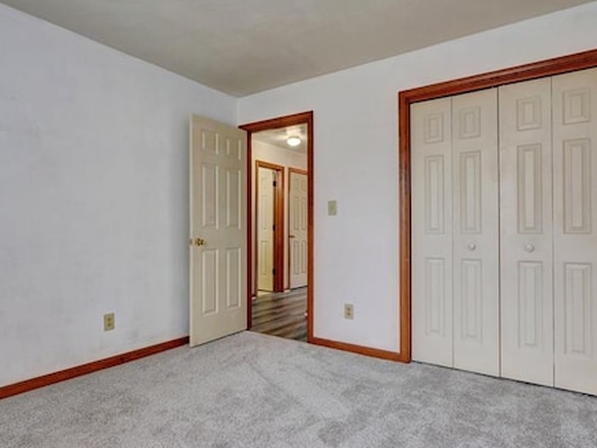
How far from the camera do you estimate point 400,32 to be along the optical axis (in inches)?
107

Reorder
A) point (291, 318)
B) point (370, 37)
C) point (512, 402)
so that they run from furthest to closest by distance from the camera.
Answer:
point (291, 318) → point (370, 37) → point (512, 402)

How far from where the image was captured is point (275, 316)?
4.60 metres

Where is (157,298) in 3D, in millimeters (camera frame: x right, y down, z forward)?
(-1155, 607, 3212)

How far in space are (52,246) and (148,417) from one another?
4.18ft

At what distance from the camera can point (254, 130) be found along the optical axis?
4.00m

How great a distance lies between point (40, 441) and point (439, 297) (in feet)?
8.37

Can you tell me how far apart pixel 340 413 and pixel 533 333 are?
4.53ft

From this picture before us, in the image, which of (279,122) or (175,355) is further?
(279,122)

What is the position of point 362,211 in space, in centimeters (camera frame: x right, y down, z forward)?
(50, -10, 327)

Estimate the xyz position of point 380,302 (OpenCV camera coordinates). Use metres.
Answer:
(0.63, 0.61, 3.18)

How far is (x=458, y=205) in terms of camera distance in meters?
2.91

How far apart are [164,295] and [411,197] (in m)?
2.12

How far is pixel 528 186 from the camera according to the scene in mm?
2660

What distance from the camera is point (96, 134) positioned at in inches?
109

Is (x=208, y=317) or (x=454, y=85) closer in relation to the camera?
(x=454, y=85)

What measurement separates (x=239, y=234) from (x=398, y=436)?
2381mm

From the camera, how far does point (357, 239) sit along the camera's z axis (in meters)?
3.30

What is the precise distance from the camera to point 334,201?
11.2 ft

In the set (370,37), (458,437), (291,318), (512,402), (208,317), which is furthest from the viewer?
(291,318)

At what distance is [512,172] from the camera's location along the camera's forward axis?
2.70 metres

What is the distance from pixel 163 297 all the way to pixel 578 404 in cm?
285
